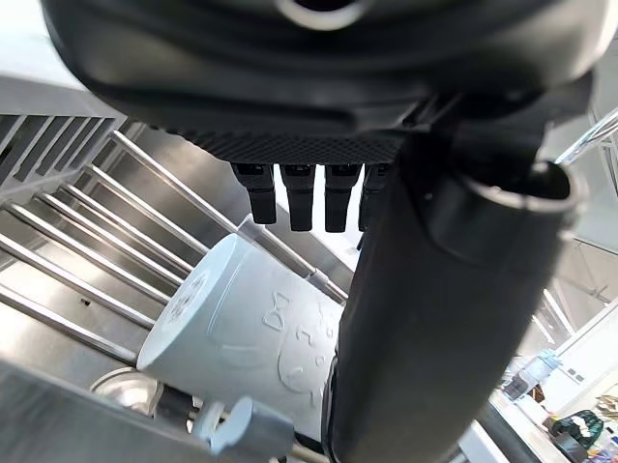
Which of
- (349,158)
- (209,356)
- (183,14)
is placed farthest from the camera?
(209,356)

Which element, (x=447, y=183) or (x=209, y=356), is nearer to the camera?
(x=447, y=183)

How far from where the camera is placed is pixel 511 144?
0.156 ft

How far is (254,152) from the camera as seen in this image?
0.266ft

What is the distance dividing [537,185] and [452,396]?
42mm

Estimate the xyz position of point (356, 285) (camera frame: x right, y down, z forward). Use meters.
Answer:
(0.010, 0.012, 0.062)

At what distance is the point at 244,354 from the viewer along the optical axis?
11.9 centimetres

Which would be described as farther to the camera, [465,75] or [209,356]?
[209,356]

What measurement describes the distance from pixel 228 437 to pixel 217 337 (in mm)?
41

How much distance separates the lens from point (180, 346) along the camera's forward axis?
0.365 ft

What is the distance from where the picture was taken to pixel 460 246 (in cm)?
4.8

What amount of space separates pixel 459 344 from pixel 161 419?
10.9cm

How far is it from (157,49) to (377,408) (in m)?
0.073

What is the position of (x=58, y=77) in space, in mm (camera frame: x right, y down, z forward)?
(-135, -83, 165)

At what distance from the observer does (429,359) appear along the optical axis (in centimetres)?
5.1

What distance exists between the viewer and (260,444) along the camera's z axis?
0.077 m

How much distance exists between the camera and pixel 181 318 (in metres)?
0.121

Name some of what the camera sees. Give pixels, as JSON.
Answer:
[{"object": "cup", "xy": [240, 329]}]
